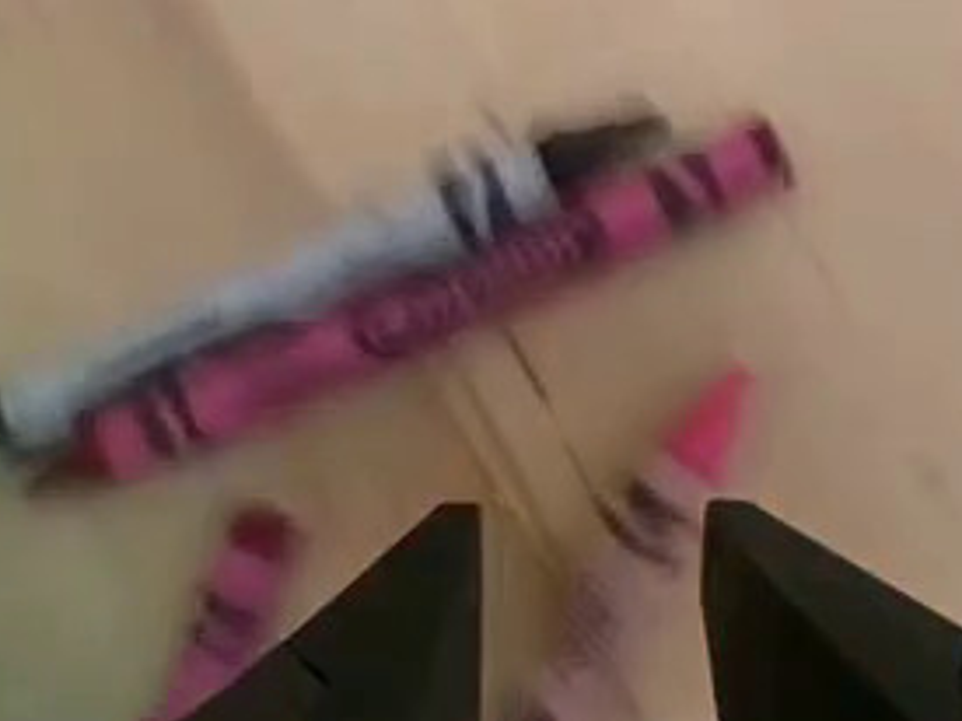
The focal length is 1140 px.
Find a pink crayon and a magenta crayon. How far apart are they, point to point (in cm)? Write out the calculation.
Pink crayon: pixel (243, 589), depth ≈ 12.5 cm
Magenta crayon: pixel (236, 390), depth ≈ 12.1 cm
Gap across the image ≈ 2.2 cm
Depth gap = 12.5 − 12.1 = 0.4 cm
Straight-line distance = √(gap across the image² + depth gap²) = √(2.2² + 0.4²) = 2.2 cm
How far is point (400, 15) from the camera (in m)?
0.124
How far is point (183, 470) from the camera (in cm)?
13.0
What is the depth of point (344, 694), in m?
0.067
